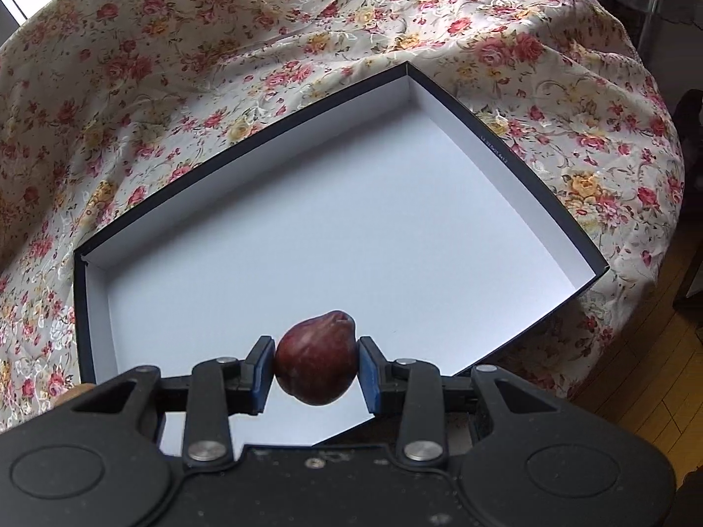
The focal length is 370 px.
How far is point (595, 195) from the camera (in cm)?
20.6
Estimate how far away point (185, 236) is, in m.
0.277
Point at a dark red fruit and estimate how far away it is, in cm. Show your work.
Position in the image: (317, 353)
Edges: (312, 318), (319, 405)
Size in pixels = √((319 - 312)² + (405 - 318)²) = 87 px
Physical size ≈ 3.0 cm
Depth = focal length · physical size / size in pixels = 370 · 3.0 / 87 = 12.8 cm
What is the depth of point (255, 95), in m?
0.354
